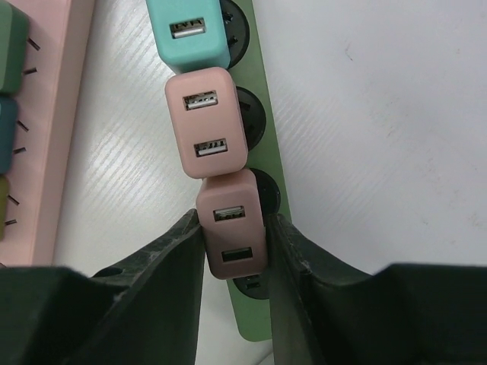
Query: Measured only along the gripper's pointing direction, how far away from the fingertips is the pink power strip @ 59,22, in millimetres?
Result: around 71 millimetres
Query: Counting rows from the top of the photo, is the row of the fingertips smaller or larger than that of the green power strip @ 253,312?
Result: smaller
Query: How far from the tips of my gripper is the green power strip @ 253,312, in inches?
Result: around 2.7 inches
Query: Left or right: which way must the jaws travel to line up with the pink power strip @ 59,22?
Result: left
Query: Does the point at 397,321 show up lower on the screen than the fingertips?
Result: yes
